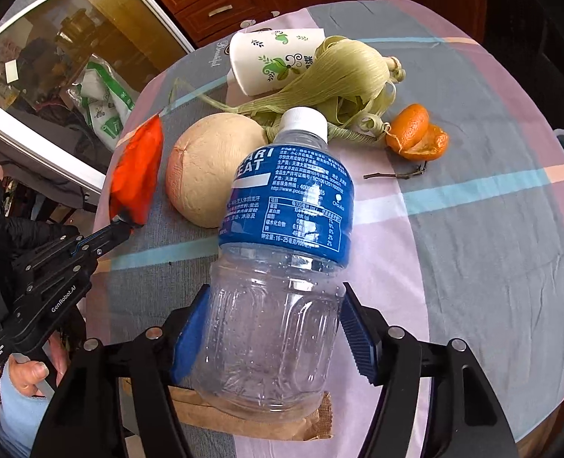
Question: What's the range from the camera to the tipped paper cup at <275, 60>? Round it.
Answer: I'd estimate 6 in.

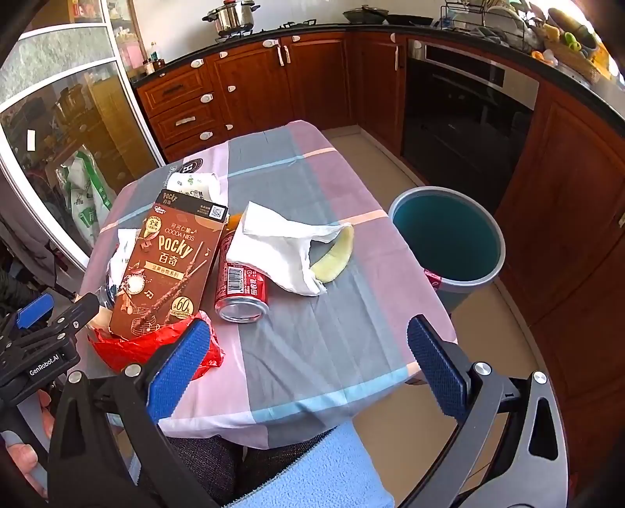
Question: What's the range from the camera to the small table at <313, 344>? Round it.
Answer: I'd estimate 9 in.

